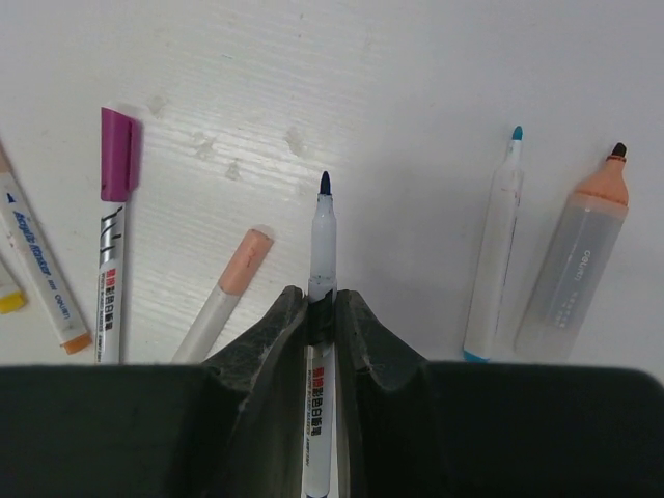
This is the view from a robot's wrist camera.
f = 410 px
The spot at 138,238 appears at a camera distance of 0.195m.
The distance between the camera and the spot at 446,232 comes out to 0.188m.
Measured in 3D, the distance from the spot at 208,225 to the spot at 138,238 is 0.035m.
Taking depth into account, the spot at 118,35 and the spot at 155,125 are 0.043m apart.
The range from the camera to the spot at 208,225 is 0.193m.
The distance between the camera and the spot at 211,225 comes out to 0.193m.
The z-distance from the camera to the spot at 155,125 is 0.188m.
